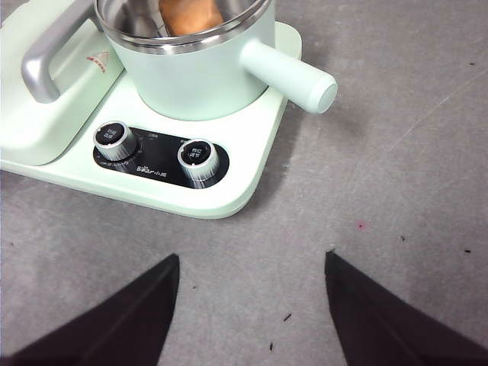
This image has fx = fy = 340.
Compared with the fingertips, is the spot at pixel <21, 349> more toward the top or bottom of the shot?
Bottom
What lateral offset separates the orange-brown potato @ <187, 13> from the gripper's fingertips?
2.1 inches to the left
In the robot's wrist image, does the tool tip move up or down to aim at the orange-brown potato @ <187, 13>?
Up
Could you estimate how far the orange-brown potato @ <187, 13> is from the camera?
Around 11.7 inches
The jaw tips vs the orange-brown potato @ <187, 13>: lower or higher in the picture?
Lower
